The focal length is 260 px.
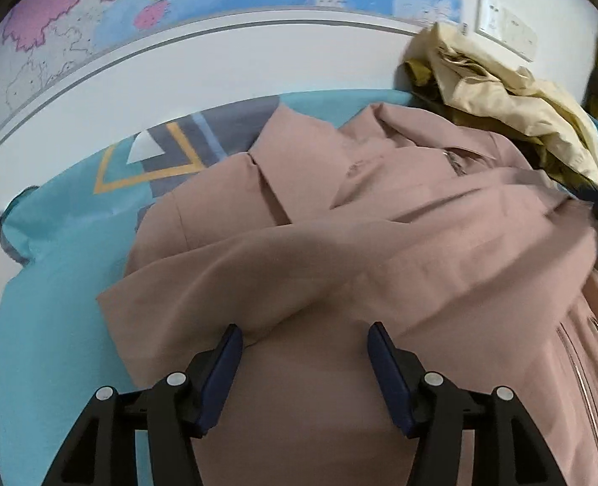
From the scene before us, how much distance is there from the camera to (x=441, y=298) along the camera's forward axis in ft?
0.39

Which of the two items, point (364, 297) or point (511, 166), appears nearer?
point (364, 297)

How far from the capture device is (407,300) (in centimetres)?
11.6

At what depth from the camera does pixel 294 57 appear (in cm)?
23.9

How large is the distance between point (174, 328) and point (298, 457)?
77mm

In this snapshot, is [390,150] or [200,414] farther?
[390,150]

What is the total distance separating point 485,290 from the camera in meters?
0.12

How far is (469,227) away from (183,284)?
0.539 feet

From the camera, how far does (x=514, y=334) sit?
95 mm

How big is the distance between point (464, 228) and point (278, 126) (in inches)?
6.20

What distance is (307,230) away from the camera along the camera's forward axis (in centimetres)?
11.6

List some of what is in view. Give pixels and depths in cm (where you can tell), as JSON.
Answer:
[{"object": "wall map", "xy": [91, 24]}, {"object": "large dusty-pink coat", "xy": [387, 243], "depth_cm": 11.9}, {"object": "turquoise sheet", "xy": [53, 311]}, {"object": "socket plate", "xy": [505, 24]}]

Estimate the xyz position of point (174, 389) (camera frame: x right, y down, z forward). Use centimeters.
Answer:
(-3.9, 4.4, 6.4)

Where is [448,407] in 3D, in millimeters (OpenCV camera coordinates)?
(43, 46, 54)

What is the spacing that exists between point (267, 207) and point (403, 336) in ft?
0.35

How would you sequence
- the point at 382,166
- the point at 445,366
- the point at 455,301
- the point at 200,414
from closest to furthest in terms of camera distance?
the point at 200,414, the point at 445,366, the point at 455,301, the point at 382,166

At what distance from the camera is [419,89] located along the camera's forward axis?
291mm

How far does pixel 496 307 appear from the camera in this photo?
0.359ft
